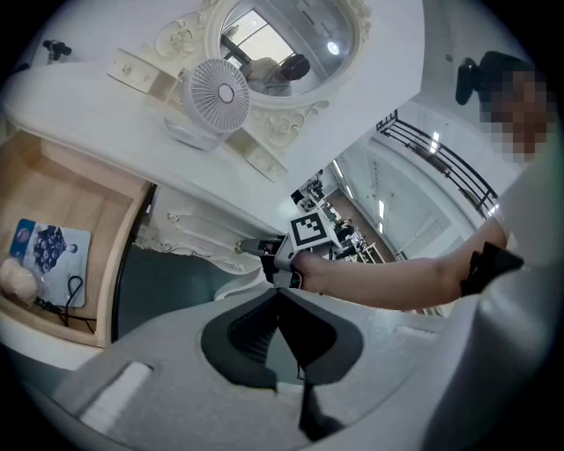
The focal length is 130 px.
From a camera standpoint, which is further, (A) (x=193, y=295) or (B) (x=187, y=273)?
(A) (x=193, y=295)

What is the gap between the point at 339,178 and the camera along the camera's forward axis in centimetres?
398.0

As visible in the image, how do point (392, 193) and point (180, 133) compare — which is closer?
point (180, 133)

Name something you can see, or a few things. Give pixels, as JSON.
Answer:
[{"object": "wooden floor", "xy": [63, 198]}, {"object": "oval mirror", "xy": [283, 44]}]

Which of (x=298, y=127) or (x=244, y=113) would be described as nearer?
(x=244, y=113)

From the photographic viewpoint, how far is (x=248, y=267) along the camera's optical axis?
422 mm

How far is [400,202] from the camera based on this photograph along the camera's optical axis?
2681mm

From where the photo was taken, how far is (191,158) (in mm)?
206

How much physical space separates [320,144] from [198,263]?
2.836ft

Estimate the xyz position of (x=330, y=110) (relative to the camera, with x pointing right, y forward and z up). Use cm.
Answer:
(23.2, 48.2, 52.7)

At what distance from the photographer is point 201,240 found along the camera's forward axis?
0.939 feet

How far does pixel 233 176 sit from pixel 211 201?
0.125 meters

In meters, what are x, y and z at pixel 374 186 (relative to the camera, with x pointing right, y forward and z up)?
(2.731, 3.314, 1.108)

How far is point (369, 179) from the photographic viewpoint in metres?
3.222

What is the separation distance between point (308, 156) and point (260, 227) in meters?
0.575

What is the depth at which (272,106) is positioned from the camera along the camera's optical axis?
0.404 meters

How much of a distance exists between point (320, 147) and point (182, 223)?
2.343 ft

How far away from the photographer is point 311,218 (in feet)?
0.741
